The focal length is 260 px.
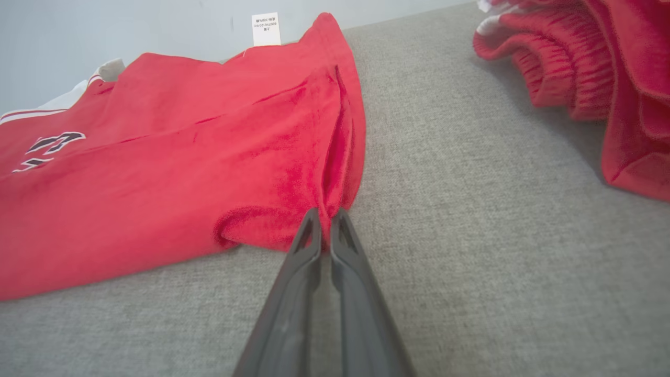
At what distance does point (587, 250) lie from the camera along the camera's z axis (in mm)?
81

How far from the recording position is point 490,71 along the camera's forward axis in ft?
0.475

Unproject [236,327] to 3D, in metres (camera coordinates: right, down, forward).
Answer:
(-0.033, 0.041, 0.087)

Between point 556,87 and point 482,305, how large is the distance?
3.53 inches

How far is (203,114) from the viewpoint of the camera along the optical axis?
177mm

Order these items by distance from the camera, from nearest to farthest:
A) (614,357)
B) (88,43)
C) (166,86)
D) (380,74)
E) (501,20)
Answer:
(614,357) → (501,20) → (380,74) → (166,86) → (88,43)

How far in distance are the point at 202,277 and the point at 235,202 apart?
0.033m

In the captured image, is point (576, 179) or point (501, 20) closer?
point (576, 179)

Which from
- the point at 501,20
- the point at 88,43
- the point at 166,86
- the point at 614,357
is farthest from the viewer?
the point at 88,43

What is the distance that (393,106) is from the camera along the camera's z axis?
142 mm

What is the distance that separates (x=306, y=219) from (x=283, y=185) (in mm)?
29

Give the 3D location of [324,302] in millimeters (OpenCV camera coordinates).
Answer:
(-3, 32, 88)

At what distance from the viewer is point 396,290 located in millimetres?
85

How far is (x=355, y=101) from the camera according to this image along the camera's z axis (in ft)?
0.476

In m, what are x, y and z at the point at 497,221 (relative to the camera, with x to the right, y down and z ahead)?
(0.059, 0.005, 0.093)

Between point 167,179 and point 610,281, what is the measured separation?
0.187 metres

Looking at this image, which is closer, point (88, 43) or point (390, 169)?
point (390, 169)

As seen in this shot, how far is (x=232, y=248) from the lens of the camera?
0.110m

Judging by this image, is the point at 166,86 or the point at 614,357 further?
the point at 166,86

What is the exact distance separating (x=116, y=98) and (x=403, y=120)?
0.829 ft

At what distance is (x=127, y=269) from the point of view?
11.1cm

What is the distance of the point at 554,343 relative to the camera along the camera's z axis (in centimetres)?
7.0

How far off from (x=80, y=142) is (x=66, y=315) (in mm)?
157
